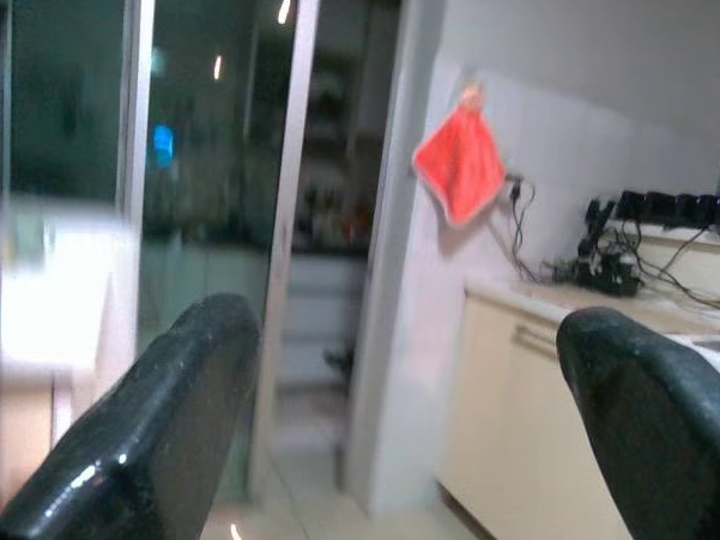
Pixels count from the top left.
far object the spot at (394, 146) vs the spot at (659, 386) ... the spot at (394, 146)
real distance the spot at (424, 174) to the spot at (430, 169) ... 1.9 cm
the spot at (192, 351) compared to the spot at (138, 96), nearer ... the spot at (192, 351)
viewer distance to the spot at (137, 383) ... 6.7 cm
camera-to-spot at (430, 169) distance ... 120.5 cm
